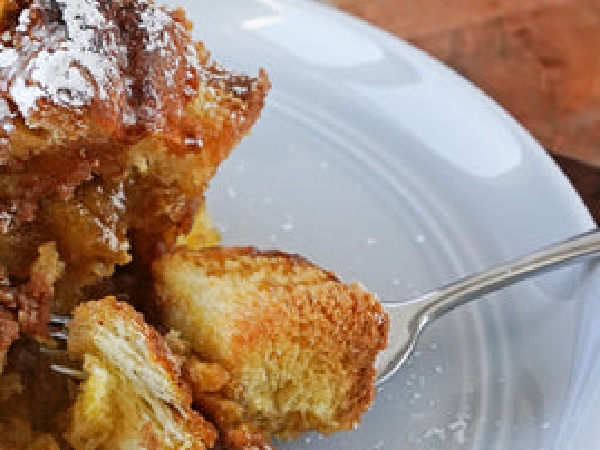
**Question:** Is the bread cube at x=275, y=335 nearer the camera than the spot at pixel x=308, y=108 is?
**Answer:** Yes

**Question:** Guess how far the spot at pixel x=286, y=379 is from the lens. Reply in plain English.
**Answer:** The spot at pixel x=286, y=379 sits about 349 millimeters away.

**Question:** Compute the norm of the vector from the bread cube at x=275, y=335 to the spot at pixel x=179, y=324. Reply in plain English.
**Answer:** About 16 millimeters, straight-line.

